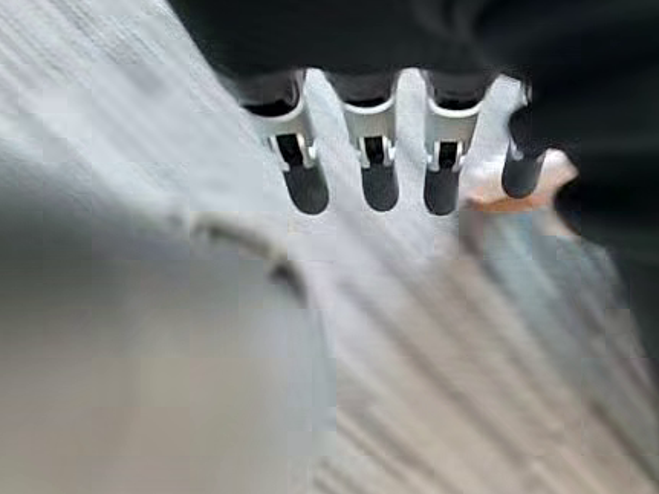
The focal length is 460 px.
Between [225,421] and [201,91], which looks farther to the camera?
[201,91]

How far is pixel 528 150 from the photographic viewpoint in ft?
0.252

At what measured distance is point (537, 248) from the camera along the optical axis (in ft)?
2.306

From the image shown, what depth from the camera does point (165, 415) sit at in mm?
168

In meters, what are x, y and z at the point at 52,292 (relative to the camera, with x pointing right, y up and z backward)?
(-0.080, -0.014, -0.151)

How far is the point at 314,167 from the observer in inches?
6.18

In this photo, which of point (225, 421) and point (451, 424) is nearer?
point (225, 421)

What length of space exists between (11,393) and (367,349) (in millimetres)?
553

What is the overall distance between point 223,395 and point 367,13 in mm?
166

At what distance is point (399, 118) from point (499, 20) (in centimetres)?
58.1

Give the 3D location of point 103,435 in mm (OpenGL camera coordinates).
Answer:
(-65, -55, -147)

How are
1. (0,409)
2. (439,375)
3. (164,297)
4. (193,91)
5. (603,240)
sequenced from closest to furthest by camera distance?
(603,240) → (0,409) → (164,297) → (193,91) → (439,375)

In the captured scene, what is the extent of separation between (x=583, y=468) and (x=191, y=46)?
0.918 m

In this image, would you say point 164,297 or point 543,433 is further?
point 543,433

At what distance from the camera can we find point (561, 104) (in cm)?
6.0

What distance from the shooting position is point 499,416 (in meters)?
0.731

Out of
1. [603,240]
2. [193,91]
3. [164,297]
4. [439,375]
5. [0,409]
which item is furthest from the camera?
[439,375]

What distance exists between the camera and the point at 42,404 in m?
0.134

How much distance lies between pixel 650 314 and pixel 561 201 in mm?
23

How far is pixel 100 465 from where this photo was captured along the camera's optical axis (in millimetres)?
146

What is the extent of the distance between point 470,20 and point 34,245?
0.148 meters

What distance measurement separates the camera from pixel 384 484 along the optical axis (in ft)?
2.308

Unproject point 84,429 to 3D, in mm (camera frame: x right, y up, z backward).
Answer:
(-67, -51, -142)
